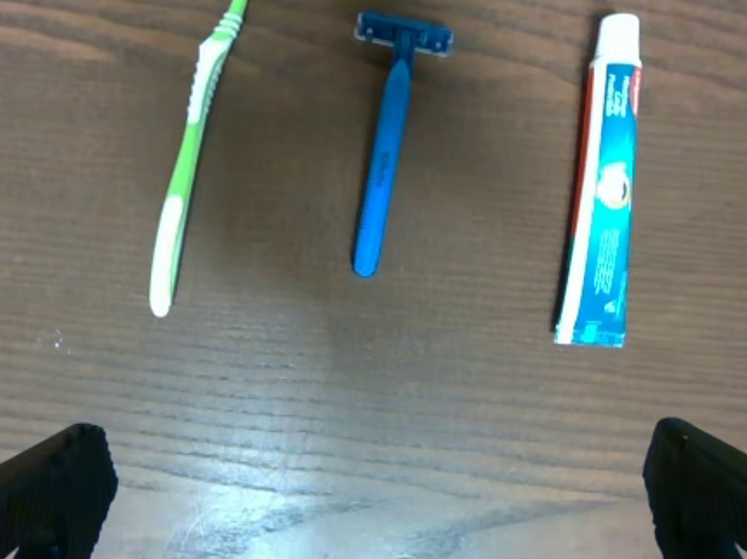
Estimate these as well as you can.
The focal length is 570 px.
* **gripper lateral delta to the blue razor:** 1.2 cm to the right
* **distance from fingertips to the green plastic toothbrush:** 16.0 cm
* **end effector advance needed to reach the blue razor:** 19.0 cm
